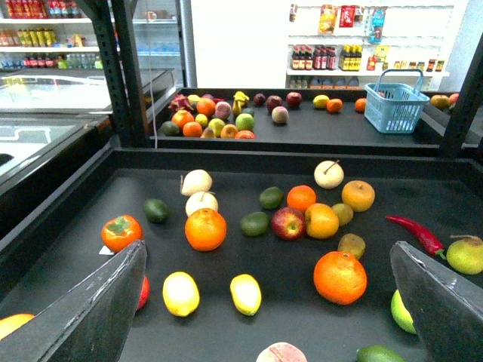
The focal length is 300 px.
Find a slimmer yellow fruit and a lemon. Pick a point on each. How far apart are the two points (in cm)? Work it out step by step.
Slimmer yellow fruit: pixel (246, 294), depth ≈ 56.2 cm
Lemon: pixel (181, 292), depth ≈ 54.9 cm
Difference in the image plane ≈ 11.9 cm
Depth difference = 56.2 − 54.9 = 1.3 cm
Distance = √(difference in the image plane² + depth difference²) = √(11.9² + 1.3²) = 12.0 cm
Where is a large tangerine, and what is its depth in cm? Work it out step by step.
Position in the image: (339, 277)
Opposite edges: (319, 294), (359, 262)
Span in the image = √((359 − 319)² + (294 − 262)²) = 51 px
Real span ≈ 9.8 cm
Distance = focal length × real span ÷ span in the image = 300 × 9.8 ÷ 51 = 57.6 cm
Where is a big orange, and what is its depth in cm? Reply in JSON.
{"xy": [204, 228], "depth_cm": 67.1}
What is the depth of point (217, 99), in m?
1.754
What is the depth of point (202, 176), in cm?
88.5
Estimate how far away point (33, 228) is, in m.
0.683
